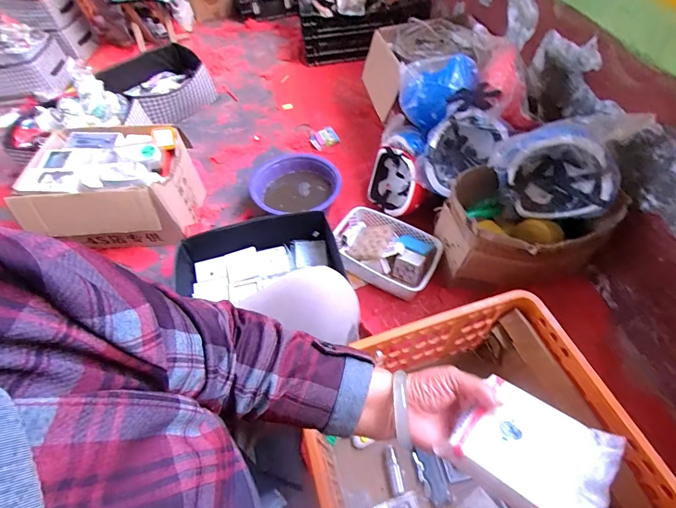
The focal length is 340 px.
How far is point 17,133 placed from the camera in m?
1.35

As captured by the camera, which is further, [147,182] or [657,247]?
[147,182]

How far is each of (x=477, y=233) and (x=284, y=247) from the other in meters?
0.53

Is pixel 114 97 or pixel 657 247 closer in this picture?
pixel 657 247

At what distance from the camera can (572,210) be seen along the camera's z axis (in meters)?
0.82

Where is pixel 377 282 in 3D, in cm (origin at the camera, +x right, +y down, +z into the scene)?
(10.8, 8.0, 93.7)

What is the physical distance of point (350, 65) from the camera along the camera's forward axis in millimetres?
1801

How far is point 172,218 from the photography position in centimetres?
102.9

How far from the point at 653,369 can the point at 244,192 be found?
1.30 metres

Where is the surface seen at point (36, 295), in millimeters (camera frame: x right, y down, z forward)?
(-154, 21, 172)

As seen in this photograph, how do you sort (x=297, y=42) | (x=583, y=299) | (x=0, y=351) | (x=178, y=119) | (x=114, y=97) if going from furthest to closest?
1. (x=297, y=42)
2. (x=178, y=119)
3. (x=114, y=97)
4. (x=583, y=299)
5. (x=0, y=351)

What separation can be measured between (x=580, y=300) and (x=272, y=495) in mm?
968

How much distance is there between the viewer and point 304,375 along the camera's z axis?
13.40 inches

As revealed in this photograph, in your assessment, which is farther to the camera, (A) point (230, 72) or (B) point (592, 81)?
(A) point (230, 72)

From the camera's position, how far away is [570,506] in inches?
10.48

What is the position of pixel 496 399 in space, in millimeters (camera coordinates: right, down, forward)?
(151, 138, 323)

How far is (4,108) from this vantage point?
186.7cm

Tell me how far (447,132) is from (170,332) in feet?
2.98

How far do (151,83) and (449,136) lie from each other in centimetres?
166.9

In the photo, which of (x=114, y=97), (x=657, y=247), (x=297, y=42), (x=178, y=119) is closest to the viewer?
(x=657, y=247)

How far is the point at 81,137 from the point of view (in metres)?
1.07

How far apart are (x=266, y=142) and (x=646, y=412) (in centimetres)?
146.3

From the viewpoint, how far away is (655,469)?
18.50 inches
